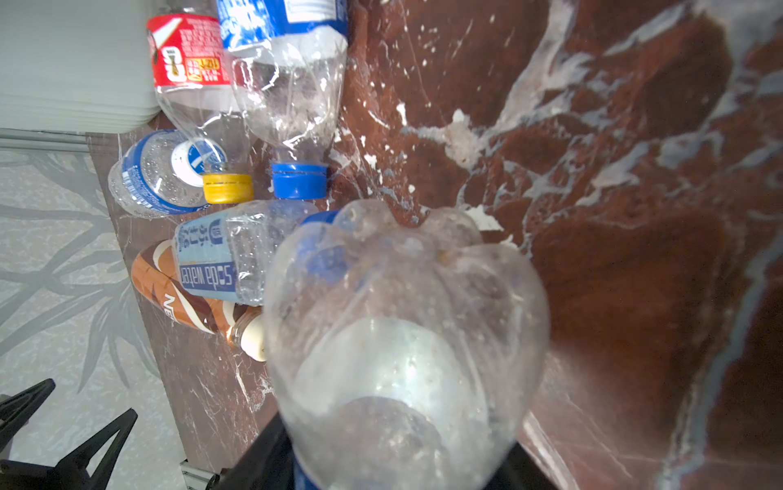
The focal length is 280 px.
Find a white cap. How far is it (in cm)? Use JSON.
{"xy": [251, 341], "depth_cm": 20.7}
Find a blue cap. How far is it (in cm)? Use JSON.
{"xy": [297, 179], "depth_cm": 14.9}
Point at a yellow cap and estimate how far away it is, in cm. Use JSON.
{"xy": [226, 188], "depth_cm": 17.7}
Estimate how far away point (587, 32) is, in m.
0.09
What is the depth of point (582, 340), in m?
0.10
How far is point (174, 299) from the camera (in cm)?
23.0
